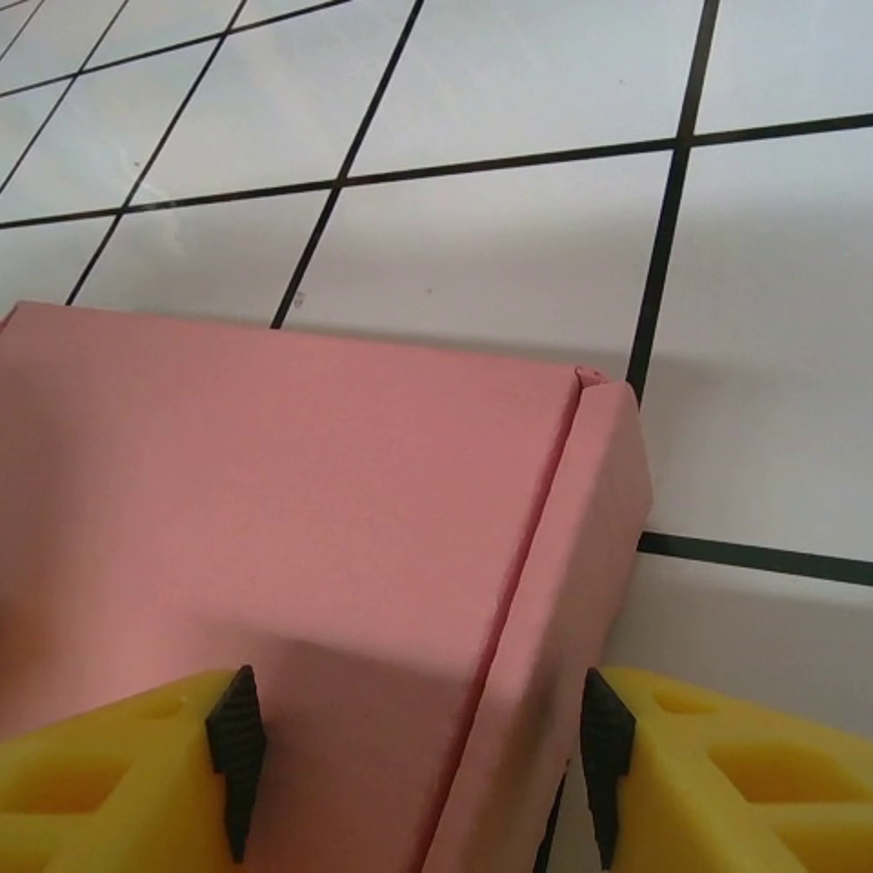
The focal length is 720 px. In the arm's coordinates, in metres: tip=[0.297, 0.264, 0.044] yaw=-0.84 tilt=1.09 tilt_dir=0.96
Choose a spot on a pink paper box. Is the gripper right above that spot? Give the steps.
Pink paper box: at (395, 528)
Going straight down, the gripper lands at: (421, 709)
Offset right in the picture ≈ -0.001 m
Offset up in the picture ≈ 0.023 m
Picture right, in the arm's axes = (cos(yaw), sin(yaw)) = (cos(-0.84), sin(-0.84)) = (0.667, -0.745)
Picture up, in the arm's axes = (-sin(yaw), cos(yaw)) = (0.745, 0.667)
Move = offset right × picture right + offset up × picture up = -0.001 × (0.667, -0.745) + 0.023 × (0.745, 0.667) = (0.016, 0.016) m
New position = tip + move = (0.297, 0.264) + (0.016, 0.016) = (0.313, 0.280) m
Length of the move = √(0.016² + 0.016²) = 0.023 m
Lined up (within 0.02 m)? 0.023 ≥ 0.02, so no
